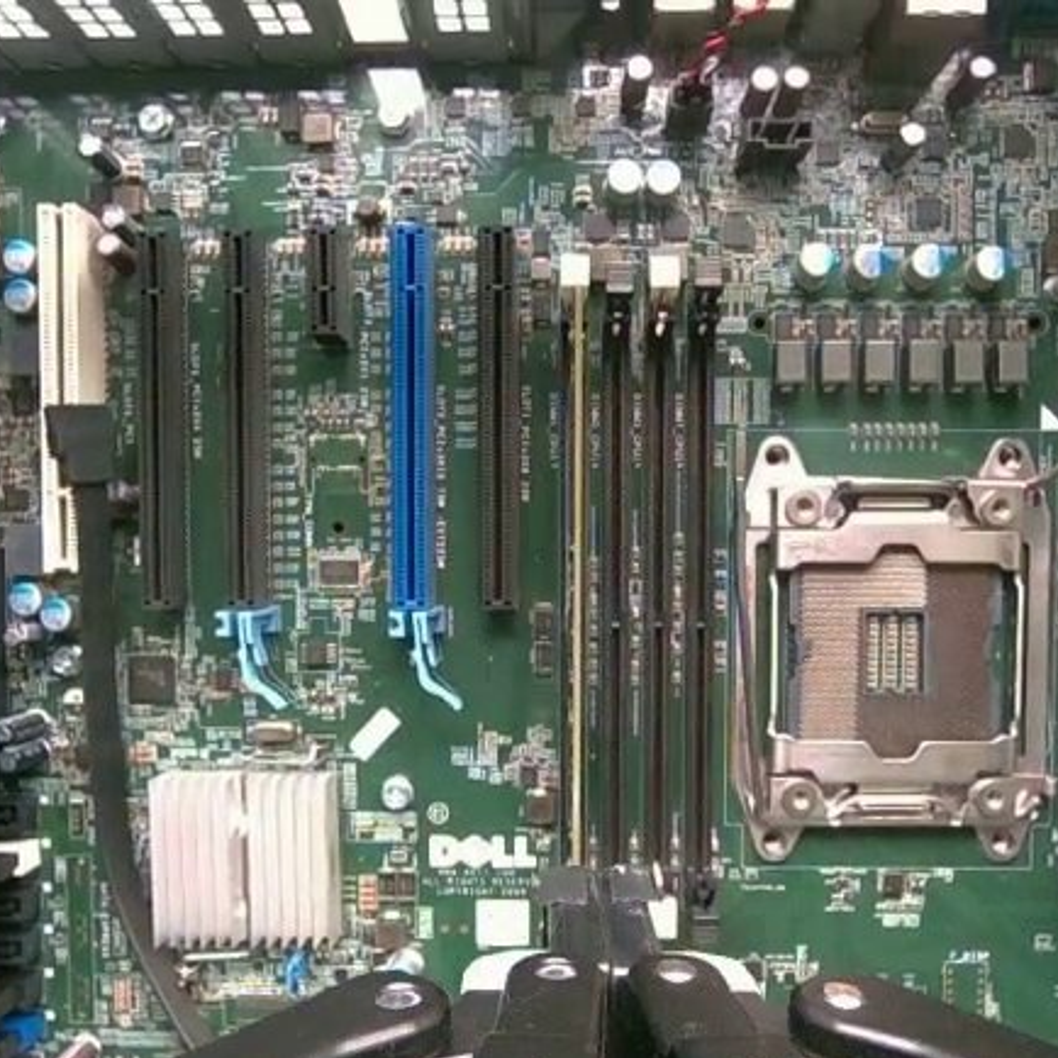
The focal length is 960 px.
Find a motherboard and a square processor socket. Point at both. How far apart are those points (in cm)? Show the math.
Motherboard: pixel (596, 420), depth ≈ 23.2 cm
Square processor socket: pixel (895, 596), depth ≈ 23.1 cm
Offset in the image plane ≈ 8.4 cm
Depth offset = 23.2 - 23.1 = 0.1 cm
Straight-line distance = sqrt(offset in the image plane^2 + depth offset^2) = sqrt(8.4^2 + 0.1^2) = 8.4 cm
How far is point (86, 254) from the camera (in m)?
0.225
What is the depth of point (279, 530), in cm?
23.7
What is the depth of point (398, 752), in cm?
23.8
